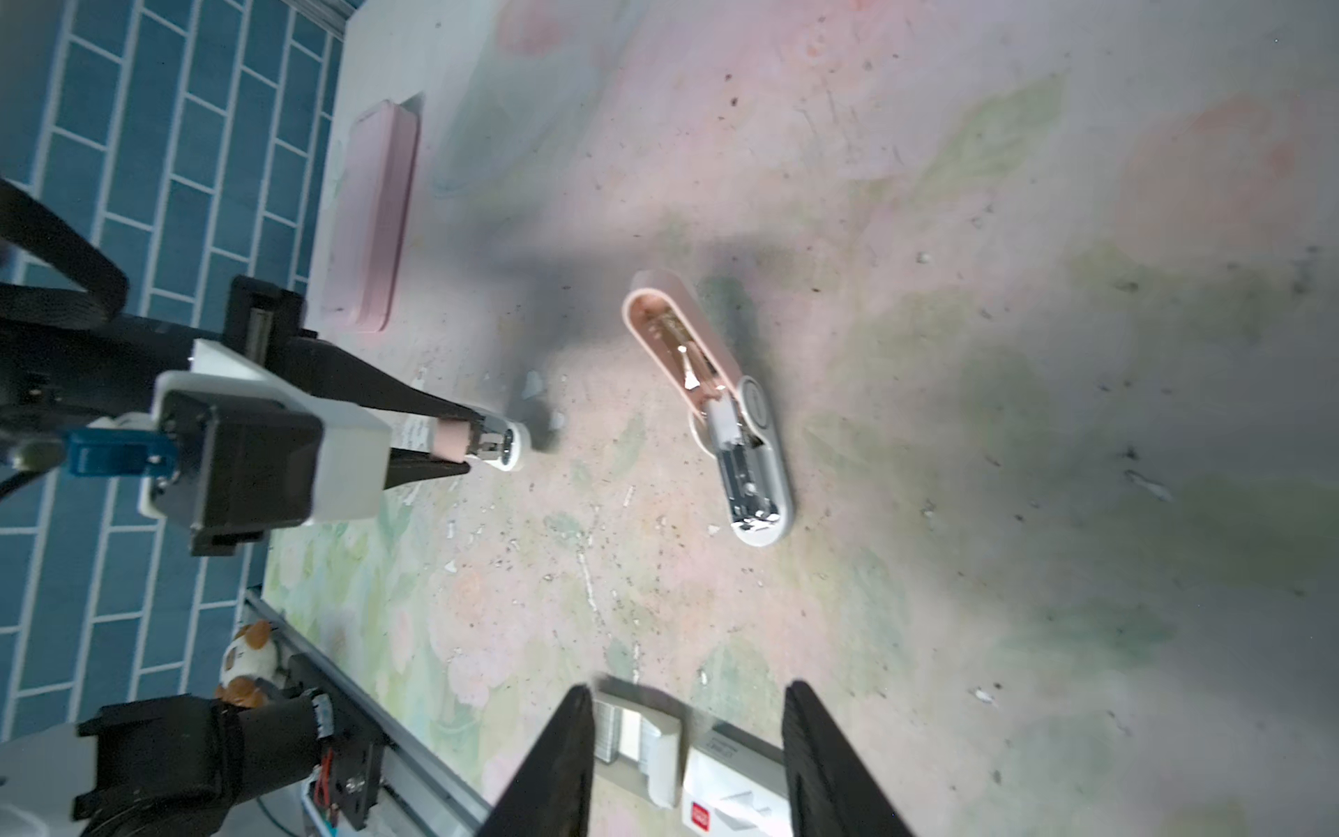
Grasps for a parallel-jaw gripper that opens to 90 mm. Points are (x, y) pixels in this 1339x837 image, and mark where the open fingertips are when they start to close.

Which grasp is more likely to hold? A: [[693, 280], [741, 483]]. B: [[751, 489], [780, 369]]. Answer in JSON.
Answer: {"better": "A", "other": "slips"}

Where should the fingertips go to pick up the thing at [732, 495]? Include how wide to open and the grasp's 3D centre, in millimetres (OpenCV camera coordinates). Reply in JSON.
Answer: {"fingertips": [[652, 372], [725, 315]], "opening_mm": 39, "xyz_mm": [3, -35, 192]}

